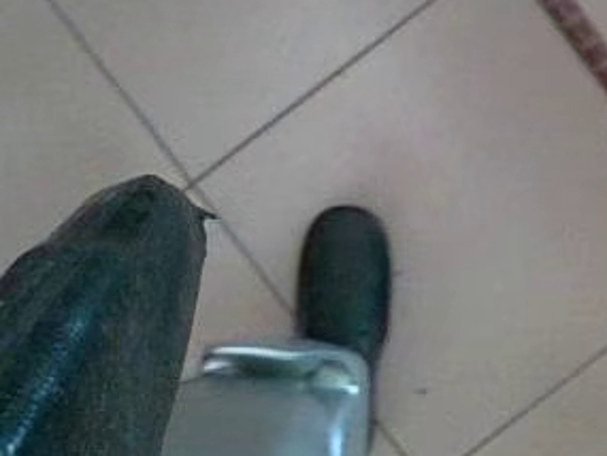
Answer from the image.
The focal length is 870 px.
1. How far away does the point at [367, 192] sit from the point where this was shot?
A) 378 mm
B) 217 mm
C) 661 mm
C) 661 mm
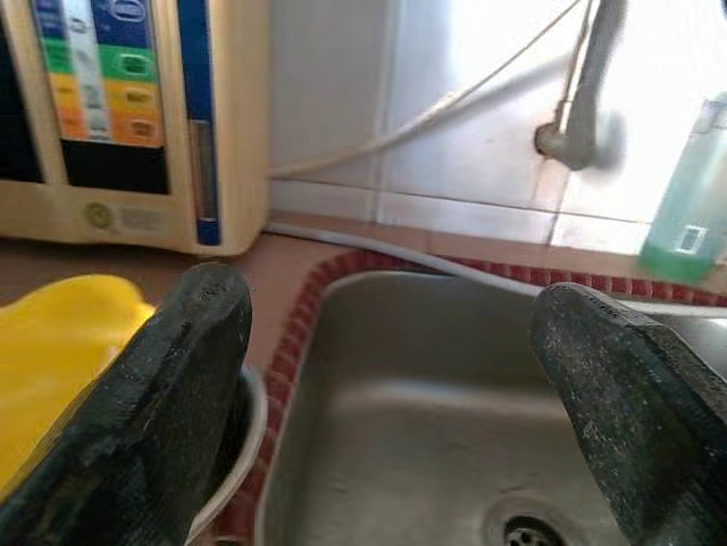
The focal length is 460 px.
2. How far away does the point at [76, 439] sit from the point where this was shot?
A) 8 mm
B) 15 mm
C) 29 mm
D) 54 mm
D) 54 mm
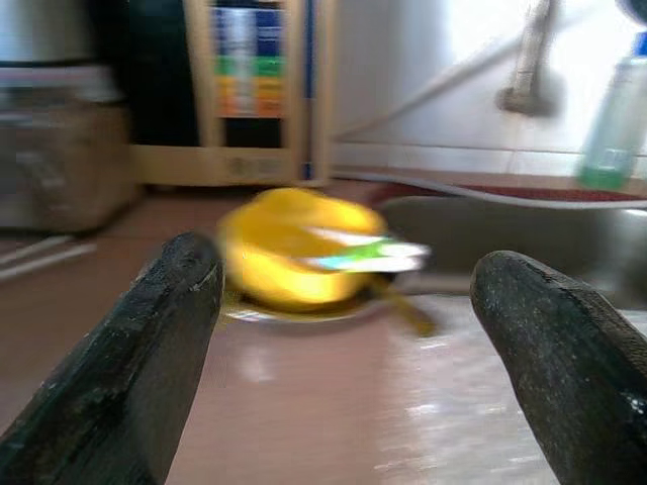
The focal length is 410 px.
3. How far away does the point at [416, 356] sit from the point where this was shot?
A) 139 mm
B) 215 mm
B) 215 mm
